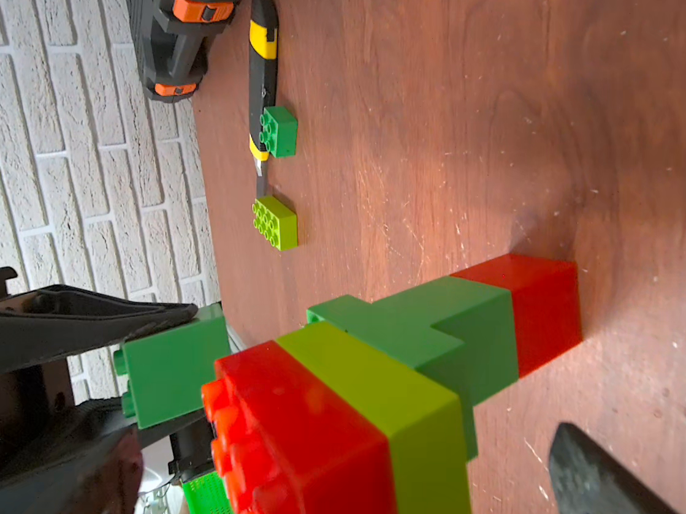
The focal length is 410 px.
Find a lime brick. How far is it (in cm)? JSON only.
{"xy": [274, 223], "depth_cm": 38.8}
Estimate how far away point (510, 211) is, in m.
0.180
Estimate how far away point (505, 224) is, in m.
0.184
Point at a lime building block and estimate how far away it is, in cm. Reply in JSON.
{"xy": [391, 383], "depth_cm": 10.3}
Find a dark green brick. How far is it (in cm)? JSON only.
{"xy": [176, 364], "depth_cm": 15.0}
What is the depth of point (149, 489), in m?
0.598
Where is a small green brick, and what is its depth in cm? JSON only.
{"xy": [281, 131], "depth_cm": 34.4}
